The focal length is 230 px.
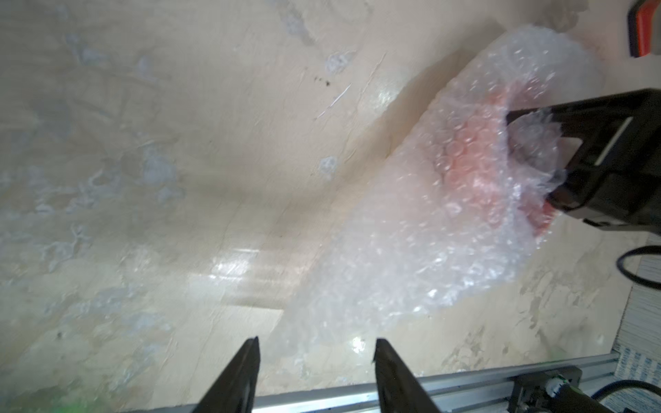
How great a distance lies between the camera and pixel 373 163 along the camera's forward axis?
0.600 ft

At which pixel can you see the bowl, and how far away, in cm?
(465, 153), 15.1 cm

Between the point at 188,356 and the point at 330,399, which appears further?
the point at 330,399

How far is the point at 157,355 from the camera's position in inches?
6.13

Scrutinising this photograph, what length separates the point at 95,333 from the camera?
0.459ft

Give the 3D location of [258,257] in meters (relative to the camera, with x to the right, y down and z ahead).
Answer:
(-0.045, 0.038, 0.166)

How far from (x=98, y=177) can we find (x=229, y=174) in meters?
0.067

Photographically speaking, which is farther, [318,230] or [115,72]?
[318,230]

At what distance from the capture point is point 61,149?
11.8cm

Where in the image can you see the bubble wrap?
[410, 242]

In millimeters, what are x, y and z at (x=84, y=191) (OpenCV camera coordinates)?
(-127, -5, 125)

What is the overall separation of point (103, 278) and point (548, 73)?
0.329 m

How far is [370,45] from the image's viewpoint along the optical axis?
0.165 metres

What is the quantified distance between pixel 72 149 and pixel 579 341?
2.384 feet

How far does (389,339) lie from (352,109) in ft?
0.695

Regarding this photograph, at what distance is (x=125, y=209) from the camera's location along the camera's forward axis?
133 mm

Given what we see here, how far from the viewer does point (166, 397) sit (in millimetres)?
162

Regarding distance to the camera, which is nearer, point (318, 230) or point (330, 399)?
point (318, 230)

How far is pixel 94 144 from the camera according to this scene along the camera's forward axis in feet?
0.401
